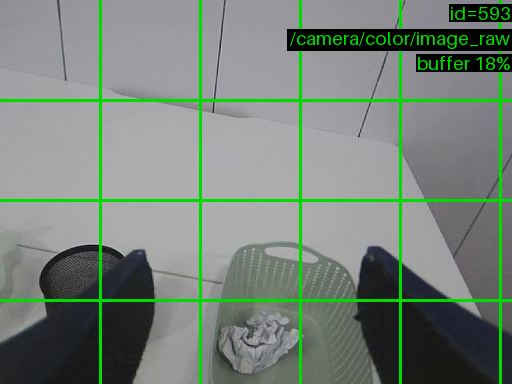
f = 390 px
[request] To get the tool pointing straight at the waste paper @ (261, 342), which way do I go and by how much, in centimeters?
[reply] 1 centimeter right, then 27 centimeters down
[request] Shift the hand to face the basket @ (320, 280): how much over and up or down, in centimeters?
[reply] 9 centimeters right, then 26 centimeters down
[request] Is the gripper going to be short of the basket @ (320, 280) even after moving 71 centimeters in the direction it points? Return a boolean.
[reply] false
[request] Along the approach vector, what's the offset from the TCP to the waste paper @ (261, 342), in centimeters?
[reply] 22 centimeters
